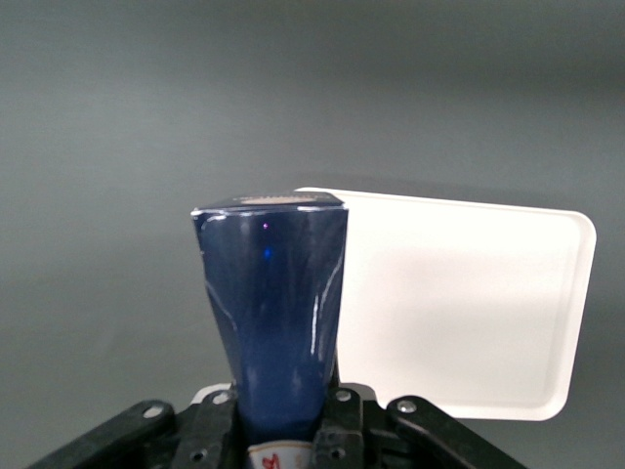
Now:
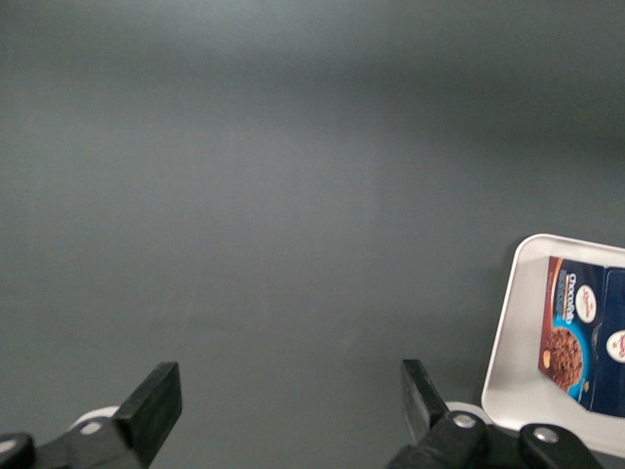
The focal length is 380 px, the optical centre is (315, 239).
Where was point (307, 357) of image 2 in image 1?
[49, 374]
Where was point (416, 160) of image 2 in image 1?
[142, 110]
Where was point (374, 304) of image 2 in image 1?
[121, 297]
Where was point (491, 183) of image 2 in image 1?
[239, 130]
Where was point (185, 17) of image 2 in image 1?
out of view
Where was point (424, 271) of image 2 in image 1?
[175, 249]
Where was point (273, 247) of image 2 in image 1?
out of view
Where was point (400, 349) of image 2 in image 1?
[163, 346]
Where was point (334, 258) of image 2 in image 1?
[59, 247]
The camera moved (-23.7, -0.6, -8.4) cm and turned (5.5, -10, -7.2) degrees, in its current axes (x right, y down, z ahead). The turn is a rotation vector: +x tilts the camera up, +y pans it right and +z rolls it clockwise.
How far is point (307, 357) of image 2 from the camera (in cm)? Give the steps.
Same point in image 1: (49, 374)
Lens distortion: small
With the camera's turn undone = (49, 374) rotated by (-5.5, 10, 7.2) degrees = (116, 372)
Parallax in x = 116 - 307 = -191 px
Pixels from centre = 116 - 315 = -199 px
Depth = (focal length · move right - pixels from centre · move ahead) / parallax = (380 · (-23.7) - (-199) · (-8.4)) / (-191) = (-9006 - 1671.6) / (-191) = -10677.6 / (-191) = 55.9 cm
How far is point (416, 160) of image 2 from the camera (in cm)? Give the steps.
Same point in image 1: (142, 110)
Lens distortion: small
With the camera's turn undone = (142, 110) rotated by (-5.5, 10, 7.2) degrees = (234, 141)
Parallax in x = 234 - 416 = -182 px
Pixels from centre = 234 - 315 = -81 px
Depth = (focal length · move right - pixels from centre · move ahead) / parallax = (380 · (-23.7) - (-81) · (-8.4)) / (-182) = (-9006 - 680.4) / (-182) = -9686.4 / (-182) = 53.2 cm
